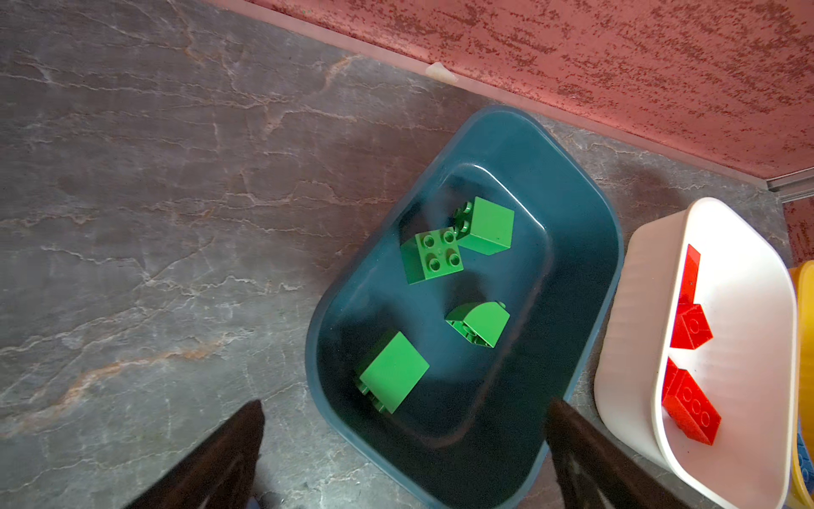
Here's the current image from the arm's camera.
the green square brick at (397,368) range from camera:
191 millimeters
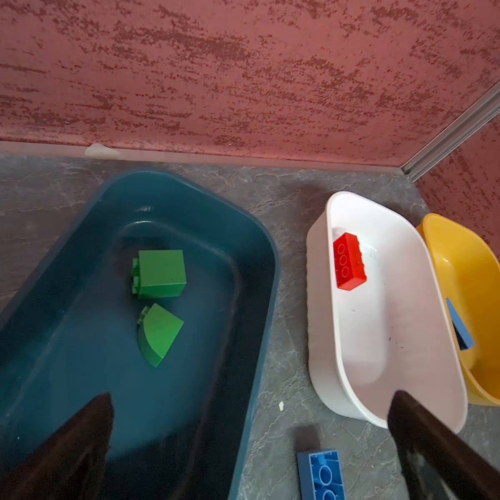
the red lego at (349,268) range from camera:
347 millimeters
